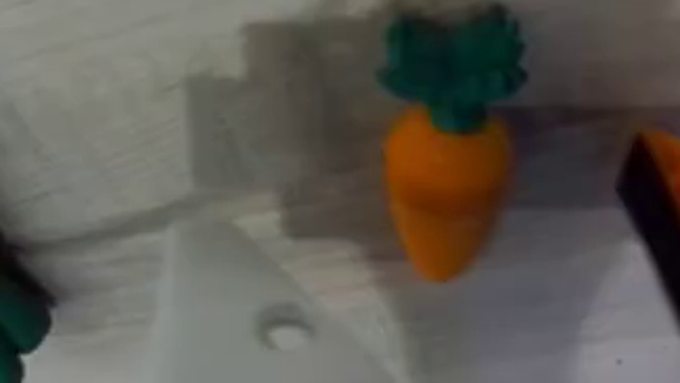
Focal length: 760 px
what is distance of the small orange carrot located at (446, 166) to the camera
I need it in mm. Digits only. 168
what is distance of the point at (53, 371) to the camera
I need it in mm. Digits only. 232
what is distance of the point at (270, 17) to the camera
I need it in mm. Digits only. 174
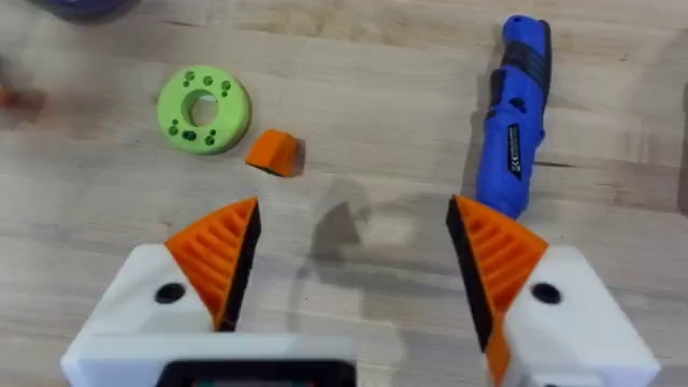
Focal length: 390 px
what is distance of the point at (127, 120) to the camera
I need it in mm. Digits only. 413
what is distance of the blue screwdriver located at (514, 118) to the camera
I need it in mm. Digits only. 355
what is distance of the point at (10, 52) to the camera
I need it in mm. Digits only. 425
